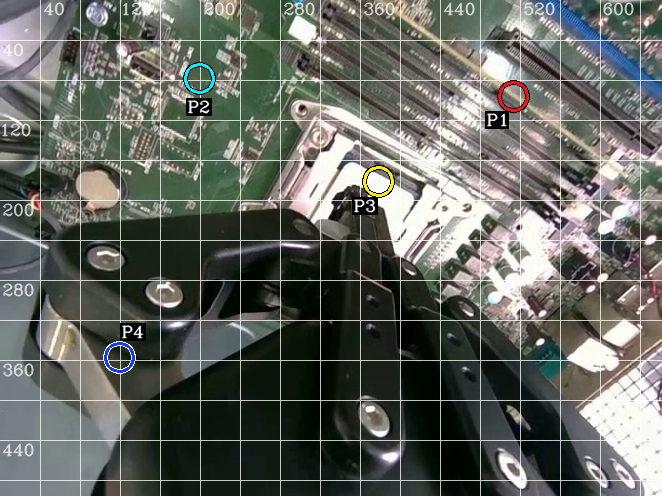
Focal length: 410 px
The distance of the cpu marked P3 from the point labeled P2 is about 9.1 centimeters.
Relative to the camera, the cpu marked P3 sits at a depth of 19.1 centimeters.
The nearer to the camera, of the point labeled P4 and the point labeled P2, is the point labeled P4.
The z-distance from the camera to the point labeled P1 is 18.0 centimeters.
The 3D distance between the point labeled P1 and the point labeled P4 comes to 18.2 centimeters.
